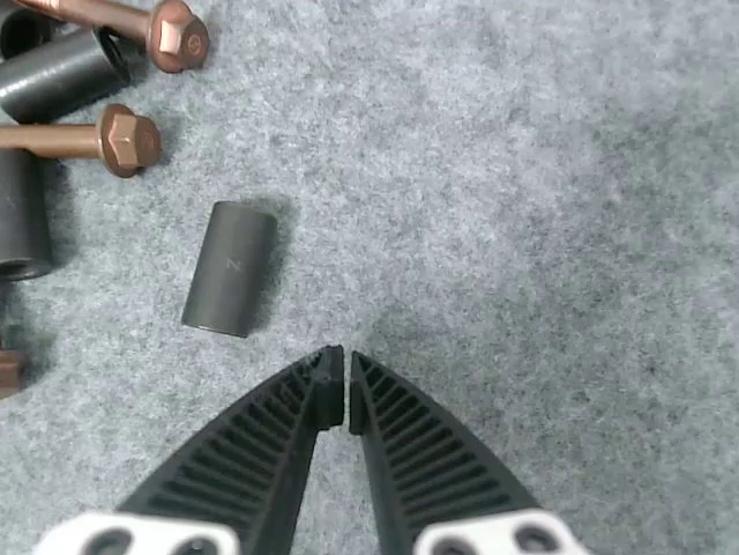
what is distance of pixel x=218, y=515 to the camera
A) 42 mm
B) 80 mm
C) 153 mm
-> B
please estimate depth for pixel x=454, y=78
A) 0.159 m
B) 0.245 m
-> A
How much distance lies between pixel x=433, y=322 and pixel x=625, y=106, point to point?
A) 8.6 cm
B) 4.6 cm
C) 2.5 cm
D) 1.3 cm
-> A
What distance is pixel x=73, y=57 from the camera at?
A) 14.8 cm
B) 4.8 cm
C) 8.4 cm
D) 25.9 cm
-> A
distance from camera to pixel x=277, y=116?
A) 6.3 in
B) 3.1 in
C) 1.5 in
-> A
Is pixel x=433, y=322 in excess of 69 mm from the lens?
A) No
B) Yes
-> B
